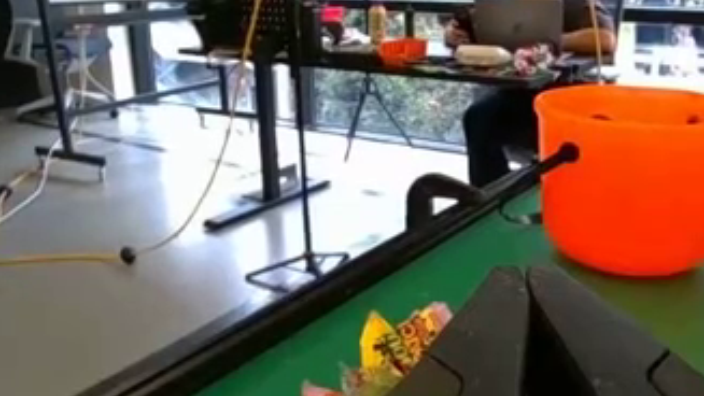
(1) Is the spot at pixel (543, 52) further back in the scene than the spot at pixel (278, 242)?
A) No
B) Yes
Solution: A)
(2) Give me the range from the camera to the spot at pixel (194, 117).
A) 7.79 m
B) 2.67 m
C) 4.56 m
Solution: C)
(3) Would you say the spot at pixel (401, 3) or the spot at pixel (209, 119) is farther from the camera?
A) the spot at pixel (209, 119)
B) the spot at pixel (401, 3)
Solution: A)
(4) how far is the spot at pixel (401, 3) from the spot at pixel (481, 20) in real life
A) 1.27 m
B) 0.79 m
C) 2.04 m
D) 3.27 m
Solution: A)
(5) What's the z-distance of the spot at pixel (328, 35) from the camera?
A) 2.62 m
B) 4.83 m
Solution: A)
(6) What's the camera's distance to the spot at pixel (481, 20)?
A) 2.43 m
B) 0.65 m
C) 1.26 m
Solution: A)
